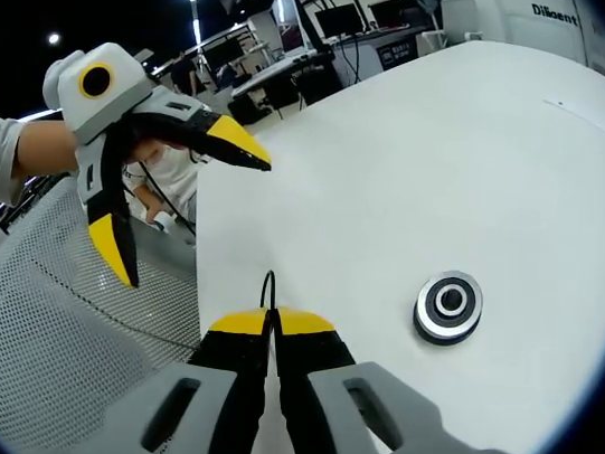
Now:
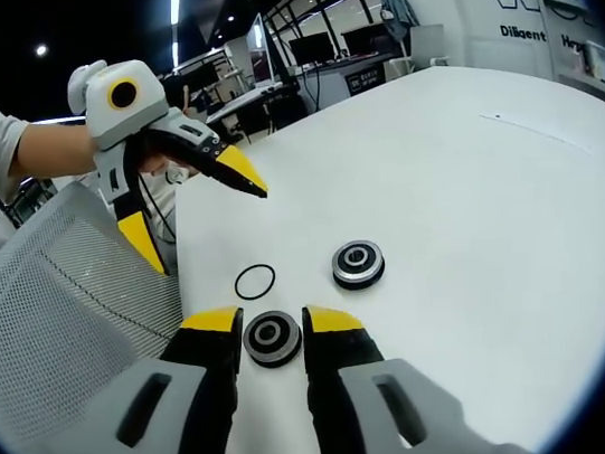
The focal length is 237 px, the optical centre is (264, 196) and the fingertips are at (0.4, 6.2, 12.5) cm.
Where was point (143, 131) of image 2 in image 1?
[127, 117]
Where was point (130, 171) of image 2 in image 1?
[109, 165]
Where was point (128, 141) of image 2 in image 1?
[108, 131]
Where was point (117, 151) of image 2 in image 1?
[98, 144]
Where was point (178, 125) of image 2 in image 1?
[164, 104]
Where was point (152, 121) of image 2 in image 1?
[135, 105]
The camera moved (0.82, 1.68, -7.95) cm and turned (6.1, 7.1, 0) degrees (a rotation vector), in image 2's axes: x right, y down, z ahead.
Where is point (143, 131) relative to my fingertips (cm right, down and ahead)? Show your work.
Same point in image 1: (127, 117)
Lens distortion: too large to triangulate
Estimated depth ≈ 19.1 cm
Right of the camera ≈ -11.1 cm
Down from the camera ≈ -5.9 cm
From the fingertips = (right, down, depth) - fingertips = (-11.1, -5.9, 19.1) - (0.4, 6.2, 12.5) = (-11.5, -12.1, 6.6) cm
Would closing now pinch that exact spot? no
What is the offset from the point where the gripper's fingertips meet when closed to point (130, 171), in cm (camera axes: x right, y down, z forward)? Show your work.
Same point in image 1: (109, 165)
Lens distortion: too large to triangulate
Estimated depth ≈ 17.4 cm
Right of the camera ≈ -11.2 cm
Down from the camera ≈ -2.1 cm
From the fingertips = (right, down, depth) - fingertips = (-11.2, -2.1, 17.4) - (0.4, 6.2, 12.5) = (-11.6, -8.3, 4.9) cm
Would closing now pinch that exact spot? no
